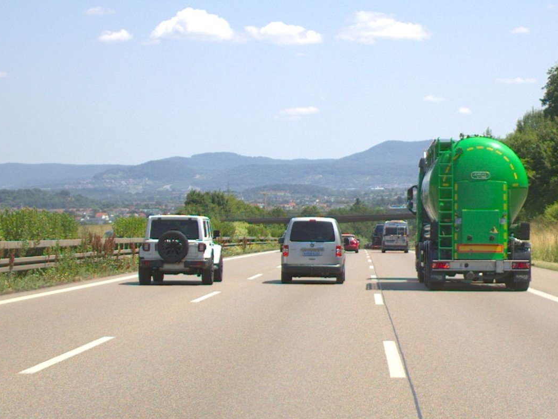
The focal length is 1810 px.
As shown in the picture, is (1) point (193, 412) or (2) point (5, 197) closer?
(1) point (193, 412)

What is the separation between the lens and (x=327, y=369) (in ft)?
60.4

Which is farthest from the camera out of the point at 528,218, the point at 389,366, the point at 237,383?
the point at 528,218

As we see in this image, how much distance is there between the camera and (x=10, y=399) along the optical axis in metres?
15.2

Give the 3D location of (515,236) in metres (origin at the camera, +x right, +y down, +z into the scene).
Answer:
(5.68, 0.64, 43.32)

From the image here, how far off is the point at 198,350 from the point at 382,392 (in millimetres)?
5183

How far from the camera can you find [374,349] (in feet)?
69.7

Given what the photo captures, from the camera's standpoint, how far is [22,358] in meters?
19.6

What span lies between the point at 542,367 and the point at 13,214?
32150 millimetres

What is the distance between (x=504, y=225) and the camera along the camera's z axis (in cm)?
4334

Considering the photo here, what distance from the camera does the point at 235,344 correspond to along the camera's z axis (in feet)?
72.7

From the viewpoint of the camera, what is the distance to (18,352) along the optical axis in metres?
20.2

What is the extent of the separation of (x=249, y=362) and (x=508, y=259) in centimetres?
2477

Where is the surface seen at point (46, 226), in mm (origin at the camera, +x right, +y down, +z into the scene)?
(-5966, 435, 46654)

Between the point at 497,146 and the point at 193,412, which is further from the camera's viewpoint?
the point at 497,146

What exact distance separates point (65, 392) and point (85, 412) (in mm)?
1652

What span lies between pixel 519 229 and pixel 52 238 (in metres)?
12.3

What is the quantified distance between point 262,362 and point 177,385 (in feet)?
9.02

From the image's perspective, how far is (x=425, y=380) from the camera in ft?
56.7

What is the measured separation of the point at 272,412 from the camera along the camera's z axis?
46.7ft

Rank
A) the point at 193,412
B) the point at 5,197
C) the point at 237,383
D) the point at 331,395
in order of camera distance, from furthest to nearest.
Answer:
1. the point at 5,197
2. the point at 237,383
3. the point at 331,395
4. the point at 193,412

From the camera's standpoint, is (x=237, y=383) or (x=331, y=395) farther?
(x=237, y=383)

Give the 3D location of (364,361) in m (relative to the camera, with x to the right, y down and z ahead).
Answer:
(0.91, 1.62, 19.38)
